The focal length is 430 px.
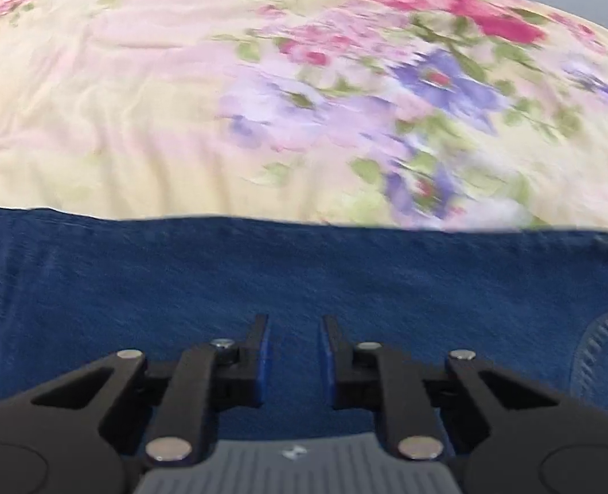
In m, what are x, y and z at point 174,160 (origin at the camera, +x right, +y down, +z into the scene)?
(-0.088, -0.058, 0.277)

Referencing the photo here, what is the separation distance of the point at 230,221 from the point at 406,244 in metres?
0.097

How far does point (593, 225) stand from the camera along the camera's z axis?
25.1 centimetres

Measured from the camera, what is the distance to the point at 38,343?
19.5 cm

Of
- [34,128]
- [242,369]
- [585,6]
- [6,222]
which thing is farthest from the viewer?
[585,6]

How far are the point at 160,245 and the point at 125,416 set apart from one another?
0.555ft

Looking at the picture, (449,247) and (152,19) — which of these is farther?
(152,19)

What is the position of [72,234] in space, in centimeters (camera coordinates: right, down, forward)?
(-14.2, -0.6, 23.8)

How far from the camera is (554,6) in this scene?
126.7 cm

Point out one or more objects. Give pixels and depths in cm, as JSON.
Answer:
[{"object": "floral-quilted bed", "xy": [129, 96], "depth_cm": 32.0}, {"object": "pants", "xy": [129, 296], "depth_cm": 21.3}]

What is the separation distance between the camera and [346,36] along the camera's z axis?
1.223 feet

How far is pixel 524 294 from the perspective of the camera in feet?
0.692

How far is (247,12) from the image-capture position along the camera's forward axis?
404 mm

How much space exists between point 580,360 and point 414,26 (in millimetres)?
360

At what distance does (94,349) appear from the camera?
0.193 m

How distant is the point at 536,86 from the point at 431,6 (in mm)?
166

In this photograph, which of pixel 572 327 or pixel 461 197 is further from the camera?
pixel 461 197

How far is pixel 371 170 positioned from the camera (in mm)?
272
